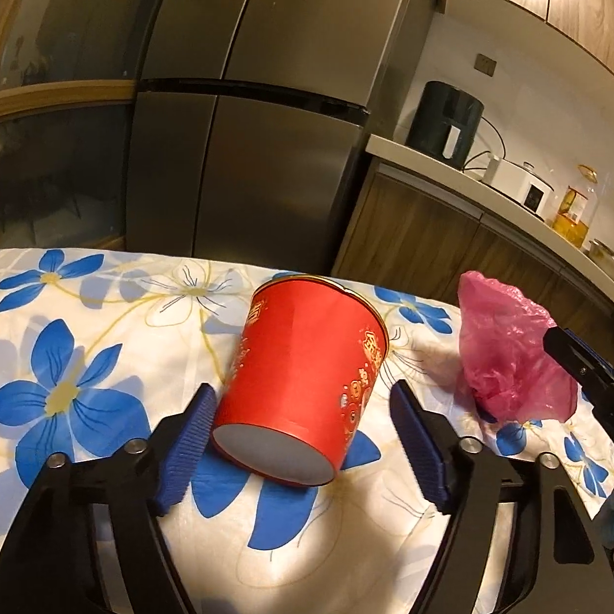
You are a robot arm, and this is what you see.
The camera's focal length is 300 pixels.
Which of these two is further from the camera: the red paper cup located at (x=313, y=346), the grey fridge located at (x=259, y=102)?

the grey fridge

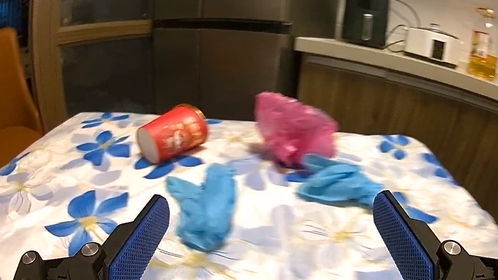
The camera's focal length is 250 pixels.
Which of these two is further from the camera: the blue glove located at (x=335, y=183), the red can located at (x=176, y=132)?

the red can

